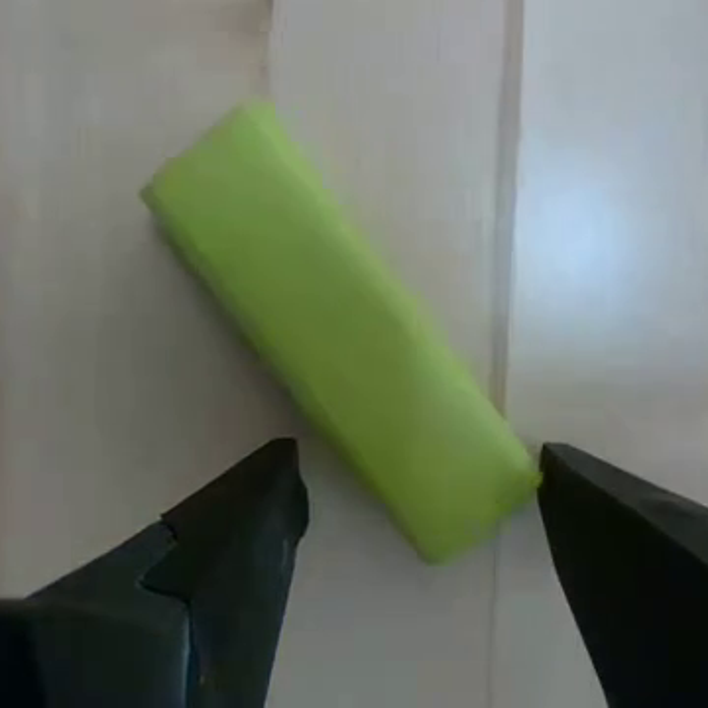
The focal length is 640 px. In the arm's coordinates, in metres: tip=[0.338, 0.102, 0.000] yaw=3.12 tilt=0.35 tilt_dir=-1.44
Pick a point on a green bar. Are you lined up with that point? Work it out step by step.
Green bar: at (339, 329)
Going straight down, the gripper lands at: (428, 464)
Offset right in the image: about -0.014 m
Offset up in the image: about 0.022 m
Image right, in the arm's axes = (cos(yaw), sin(yaw)) = (cos(3.12), sin(3.12)) = (-1.000, 0.022)
Image up, in the arm's axes = (-sin(yaw), cos(yaw)) = (-0.022, -1.000)
Move = offset right * image right + offset up * image up = -0.014 * (-1.000, 0.022) + 0.022 * (-0.022, -1.000) = (0.014, -0.022) m
Goal = tip + move = (0.338, 0.102) + (0.014, -0.022) = (0.352, 0.080) m
Distance to move = sqrt(0.014^2 + (-0.022)^2) = 0.026 m
Lined up (within 0.02 m)? 0.026 >= 0.02, so no
